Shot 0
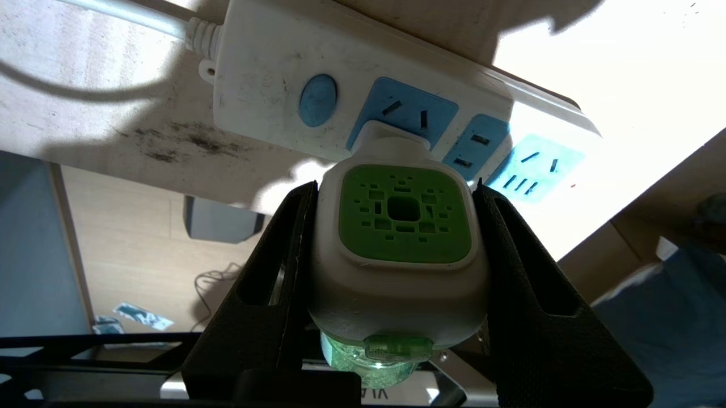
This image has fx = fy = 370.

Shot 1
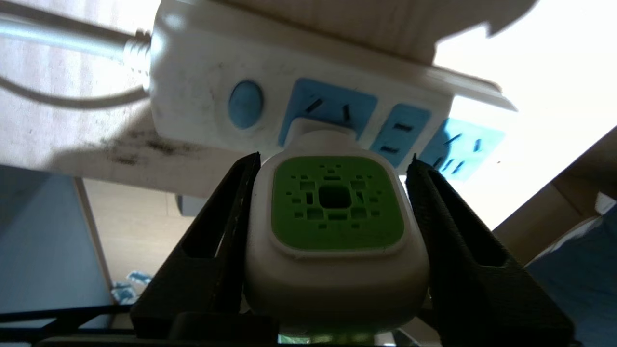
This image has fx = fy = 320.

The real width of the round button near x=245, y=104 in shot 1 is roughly 0.014 m.
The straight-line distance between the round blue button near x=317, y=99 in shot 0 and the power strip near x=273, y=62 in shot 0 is 0.020 m.
